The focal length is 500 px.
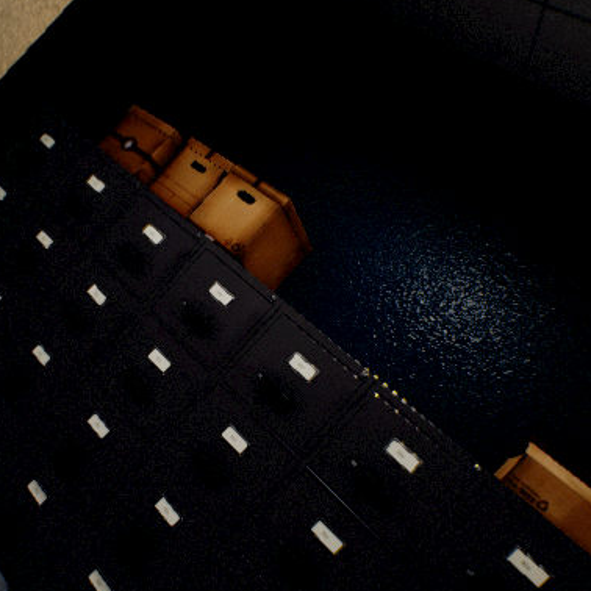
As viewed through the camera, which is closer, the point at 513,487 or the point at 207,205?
the point at 513,487

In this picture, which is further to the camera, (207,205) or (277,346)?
(207,205)

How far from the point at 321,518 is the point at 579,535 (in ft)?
2.20

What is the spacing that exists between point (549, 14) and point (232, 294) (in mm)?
1739

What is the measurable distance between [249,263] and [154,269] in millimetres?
363

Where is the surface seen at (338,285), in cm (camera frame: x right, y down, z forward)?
(18, -3, 242)

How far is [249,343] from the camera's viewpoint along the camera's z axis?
166cm

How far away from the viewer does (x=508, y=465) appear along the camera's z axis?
1554mm

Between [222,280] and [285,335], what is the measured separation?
1.02 feet

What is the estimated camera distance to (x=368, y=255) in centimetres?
245

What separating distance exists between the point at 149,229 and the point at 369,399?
3.43 feet

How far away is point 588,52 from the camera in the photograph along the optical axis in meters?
2.29

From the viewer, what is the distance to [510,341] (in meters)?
2.19

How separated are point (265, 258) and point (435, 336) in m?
0.83

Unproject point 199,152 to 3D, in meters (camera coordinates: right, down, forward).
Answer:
(-0.42, -0.59, 2.14)

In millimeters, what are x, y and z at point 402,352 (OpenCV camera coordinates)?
(449, 262, 2249)

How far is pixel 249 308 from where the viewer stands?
1705mm

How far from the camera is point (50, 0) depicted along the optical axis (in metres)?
3.47

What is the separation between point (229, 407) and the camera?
1591mm

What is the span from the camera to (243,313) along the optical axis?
170 centimetres
